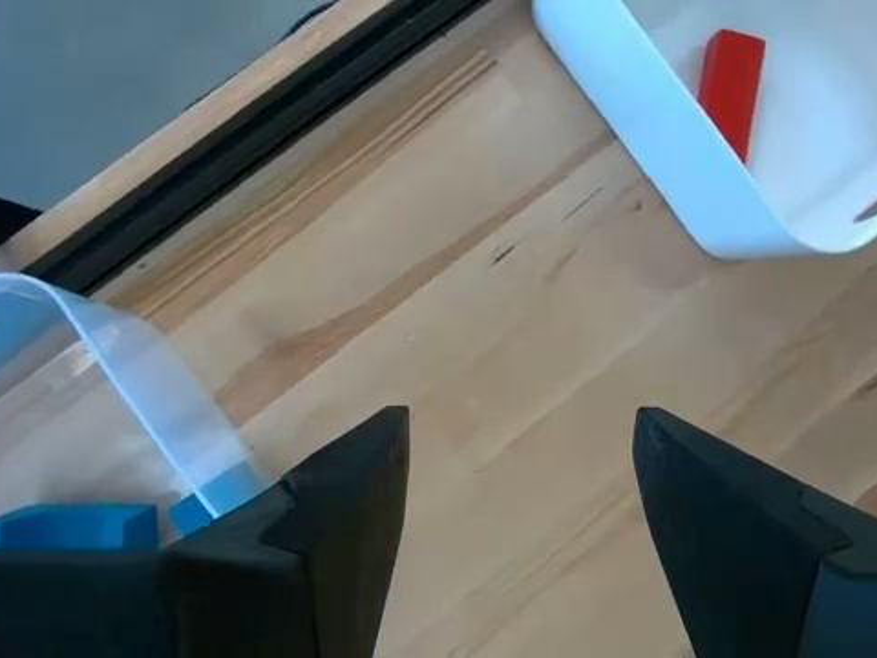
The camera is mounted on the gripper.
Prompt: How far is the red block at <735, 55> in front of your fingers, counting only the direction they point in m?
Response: Around 0.22 m to go.

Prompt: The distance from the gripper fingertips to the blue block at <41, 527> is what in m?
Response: That's about 0.26 m.

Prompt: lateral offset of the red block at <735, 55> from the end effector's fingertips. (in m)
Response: About 0.12 m right.

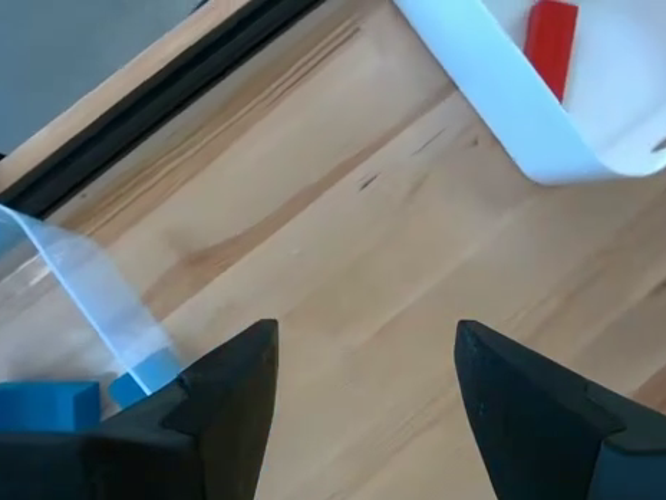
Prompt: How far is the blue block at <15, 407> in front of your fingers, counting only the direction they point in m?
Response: Around 0.12 m to go.

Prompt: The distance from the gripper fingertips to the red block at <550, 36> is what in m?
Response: That's about 0.26 m.

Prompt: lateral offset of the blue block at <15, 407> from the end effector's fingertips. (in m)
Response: About 0.19 m left.

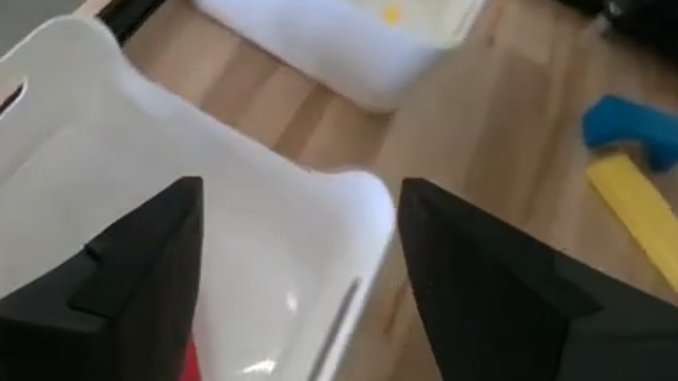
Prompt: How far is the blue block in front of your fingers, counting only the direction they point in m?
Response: Around 0.27 m to go.

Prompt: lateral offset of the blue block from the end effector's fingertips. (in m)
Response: About 0.24 m right.

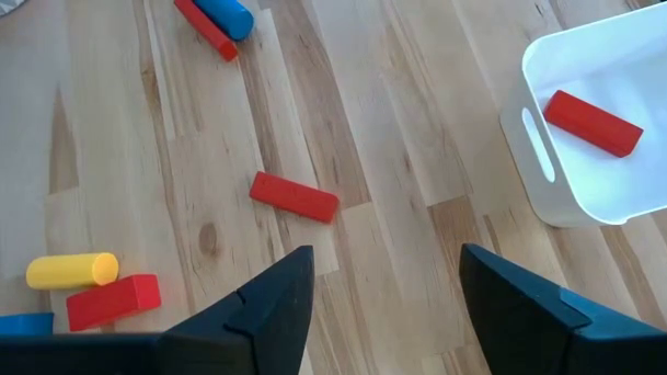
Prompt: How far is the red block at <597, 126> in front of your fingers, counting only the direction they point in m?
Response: Around 0.21 m to go.

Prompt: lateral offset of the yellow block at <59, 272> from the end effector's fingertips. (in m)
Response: About 0.26 m left.

